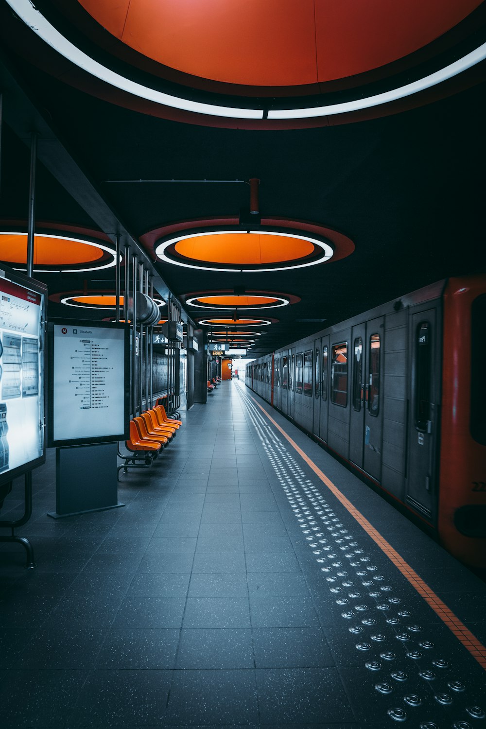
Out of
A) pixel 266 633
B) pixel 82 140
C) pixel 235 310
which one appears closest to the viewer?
pixel 266 633

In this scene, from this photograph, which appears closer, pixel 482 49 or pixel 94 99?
pixel 482 49

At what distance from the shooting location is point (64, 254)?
27.7 ft

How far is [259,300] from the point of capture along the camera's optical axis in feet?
43.9

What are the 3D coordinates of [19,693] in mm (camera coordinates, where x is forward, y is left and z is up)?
(2053, 1085, -1598)

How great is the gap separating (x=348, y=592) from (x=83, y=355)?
3453mm

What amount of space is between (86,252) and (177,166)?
4627mm

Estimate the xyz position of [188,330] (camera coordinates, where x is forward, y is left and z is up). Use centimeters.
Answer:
(1802, 233, 146)

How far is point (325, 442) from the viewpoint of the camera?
888 centimetres

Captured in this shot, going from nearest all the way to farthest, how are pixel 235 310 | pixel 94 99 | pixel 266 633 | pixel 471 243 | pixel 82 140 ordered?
pixel 266 633, pixel 94 99, pixel 82 140, pixel 471 243, pixel 235 310

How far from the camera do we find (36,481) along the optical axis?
6.20m

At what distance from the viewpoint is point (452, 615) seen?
8.96ft

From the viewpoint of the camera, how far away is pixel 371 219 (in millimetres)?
6105

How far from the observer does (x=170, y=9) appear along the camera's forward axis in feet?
8.61

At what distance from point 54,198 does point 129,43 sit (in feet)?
10.7

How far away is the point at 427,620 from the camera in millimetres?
2670

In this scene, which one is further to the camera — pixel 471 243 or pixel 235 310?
pixel 235 310

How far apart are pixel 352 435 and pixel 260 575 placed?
3.91 meters

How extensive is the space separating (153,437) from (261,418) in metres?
8.56

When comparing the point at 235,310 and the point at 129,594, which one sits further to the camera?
the point at 235,310

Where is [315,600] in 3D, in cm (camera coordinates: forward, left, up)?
(289, -50, -161)

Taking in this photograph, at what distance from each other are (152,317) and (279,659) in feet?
19.8

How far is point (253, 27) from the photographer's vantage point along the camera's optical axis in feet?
9.02
